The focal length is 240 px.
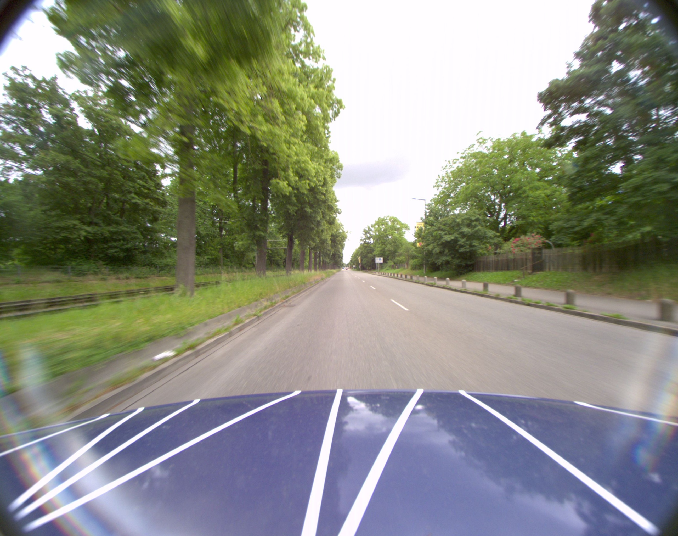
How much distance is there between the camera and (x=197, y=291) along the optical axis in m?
9.19

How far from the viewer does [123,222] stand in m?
20.8

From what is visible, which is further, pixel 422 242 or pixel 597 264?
pixel 422 242

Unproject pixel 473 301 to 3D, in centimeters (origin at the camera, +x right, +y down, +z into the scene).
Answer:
(638, 149, 1142)

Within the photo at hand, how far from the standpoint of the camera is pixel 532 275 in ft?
54.3

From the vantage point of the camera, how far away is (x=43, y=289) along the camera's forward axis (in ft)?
46.1

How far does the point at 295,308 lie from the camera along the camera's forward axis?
10498mm

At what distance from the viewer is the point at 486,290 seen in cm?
1333

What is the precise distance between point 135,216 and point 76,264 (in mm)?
9116

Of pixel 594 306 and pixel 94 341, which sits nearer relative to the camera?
pixel 94 341

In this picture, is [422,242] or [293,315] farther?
[422,242]

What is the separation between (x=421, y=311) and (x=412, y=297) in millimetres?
4439

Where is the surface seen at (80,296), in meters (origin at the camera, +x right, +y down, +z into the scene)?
(-15.77, 1.56, 14.46)

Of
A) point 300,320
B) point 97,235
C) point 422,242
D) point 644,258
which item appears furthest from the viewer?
point 422,242

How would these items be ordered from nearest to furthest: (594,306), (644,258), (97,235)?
(594,306) → (644,258) → (97,235)

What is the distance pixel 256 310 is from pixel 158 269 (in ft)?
69.5

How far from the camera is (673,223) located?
8664 millimetres

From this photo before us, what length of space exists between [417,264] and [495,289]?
1053 inches

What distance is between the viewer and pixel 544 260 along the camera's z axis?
15754 millimetres

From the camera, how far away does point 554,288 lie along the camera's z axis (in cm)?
1295

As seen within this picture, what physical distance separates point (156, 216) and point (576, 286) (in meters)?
32.6

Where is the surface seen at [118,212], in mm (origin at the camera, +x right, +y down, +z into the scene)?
(-20589, -5366, 22088)

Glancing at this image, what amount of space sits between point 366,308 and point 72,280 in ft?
67.0
